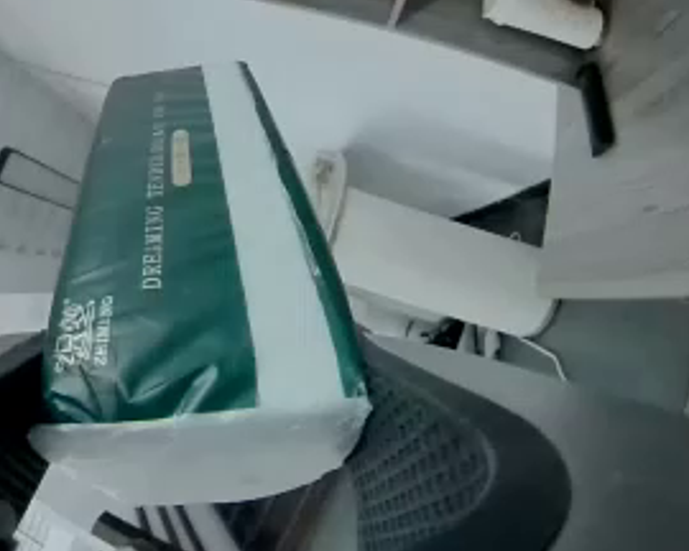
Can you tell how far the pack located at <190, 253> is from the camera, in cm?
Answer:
9.8 centimetres
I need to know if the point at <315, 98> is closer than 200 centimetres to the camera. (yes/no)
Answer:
yes
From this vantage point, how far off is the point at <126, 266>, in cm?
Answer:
9.2 centimetres
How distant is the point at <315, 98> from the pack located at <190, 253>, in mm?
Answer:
1134 millimetres
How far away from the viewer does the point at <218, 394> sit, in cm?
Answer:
8.5 centimetres
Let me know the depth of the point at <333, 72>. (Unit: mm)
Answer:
933 millimetres
